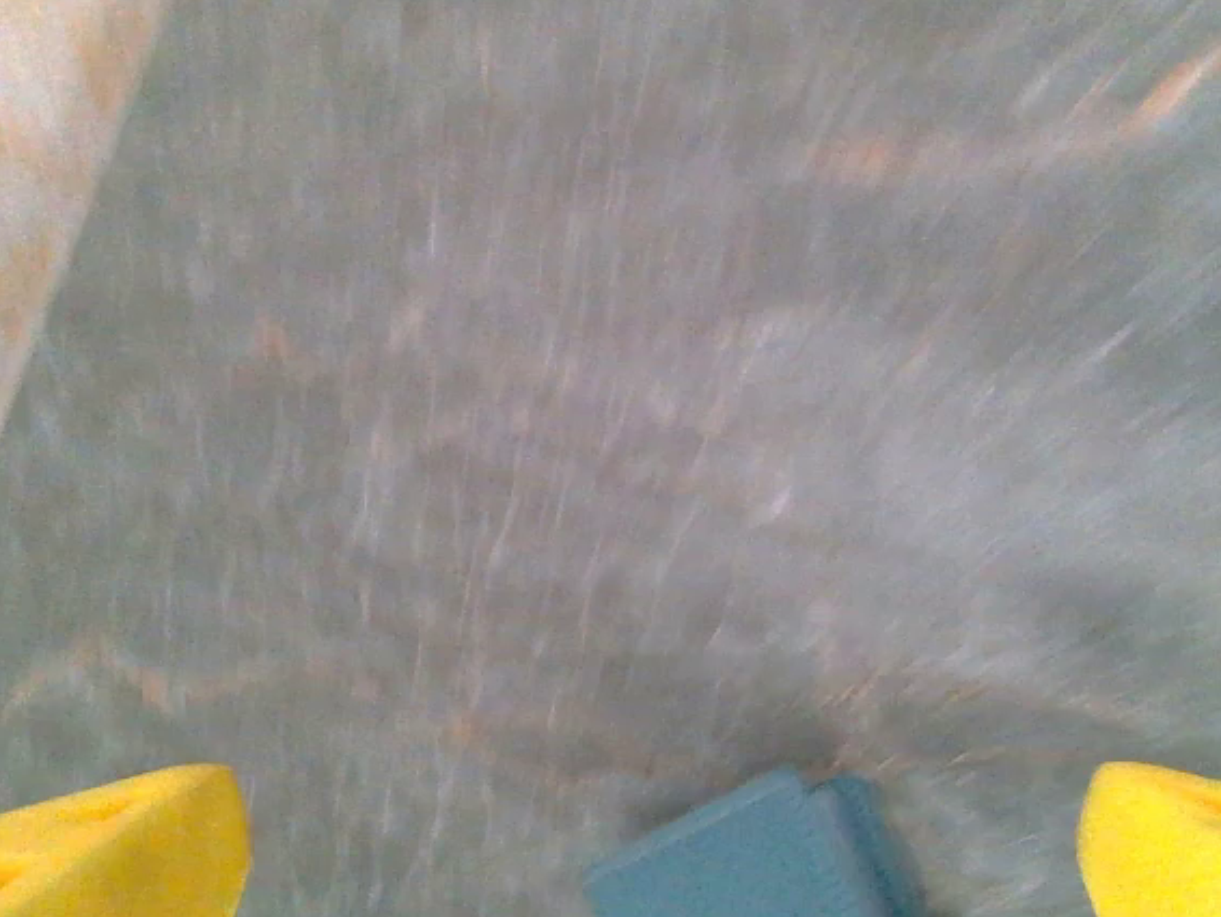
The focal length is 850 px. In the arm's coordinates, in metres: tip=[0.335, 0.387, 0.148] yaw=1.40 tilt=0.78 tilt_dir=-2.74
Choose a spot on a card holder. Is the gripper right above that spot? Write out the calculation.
Card holder: pixel (762, 909)
Where the gripper would land: (914, 713)
Error right in the picture ~ -0.033 m
Error up in the picture ~ -0.045 m
Picture right, in the arm's axes = (cos(yaw), sin(yaw)) = (cos(1.40), sin(1.40)) = (0.170, 0.985)
Picture up, in the arm's axes = (-sin(yaw), cos(yaw)) = (-0.985, 0.170)
Move = error right * picture right + error up * picture up = -0.033 * (0.170, 0.985) + (-0.045) * (-0.985, 0.170) = (0.039, -0.040) m
Target = tip + move = (0.335, 0.387) + (0.039, -0.040) = (0.374, 0.347) m
Length of the move = sqrt(0.039**2 + (-0.040)**2) = 0.056 m
Lined up (within 0.02 m)? 0.056 >= 0.02, so no
